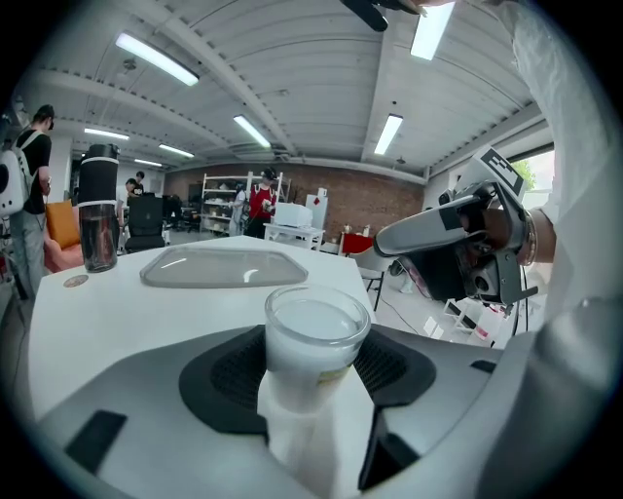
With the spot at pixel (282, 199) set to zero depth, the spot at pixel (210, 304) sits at -3.87 meters.
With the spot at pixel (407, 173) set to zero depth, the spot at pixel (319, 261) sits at -2.56 meters.
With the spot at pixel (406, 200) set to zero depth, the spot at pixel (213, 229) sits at 0.56 meters.
